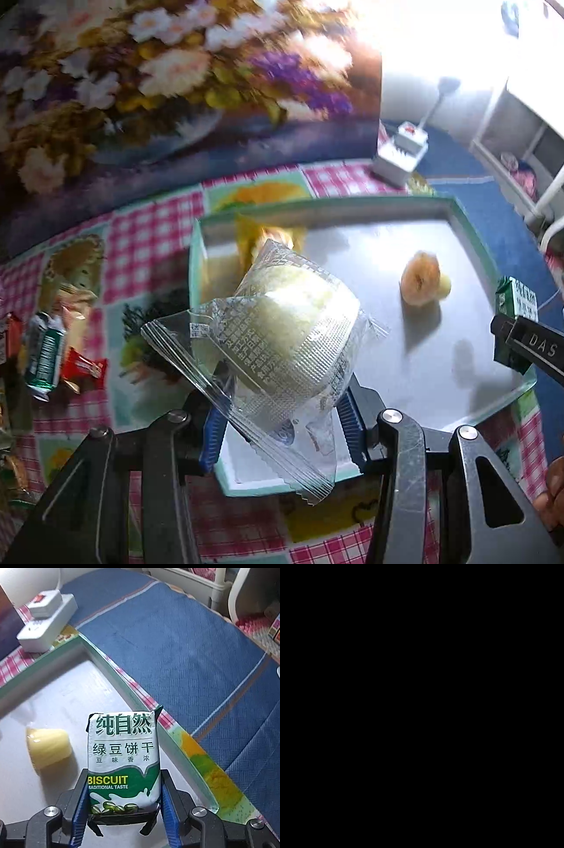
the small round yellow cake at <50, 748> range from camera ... 154 millimetres
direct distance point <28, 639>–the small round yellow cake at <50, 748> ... 170 millimetres
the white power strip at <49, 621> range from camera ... 240 millimetres
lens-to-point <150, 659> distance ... 229 millimetres
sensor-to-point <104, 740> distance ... 108 millimetres
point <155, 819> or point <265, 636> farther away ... Point <265, 636>
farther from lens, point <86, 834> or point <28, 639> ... Point <28, 639>
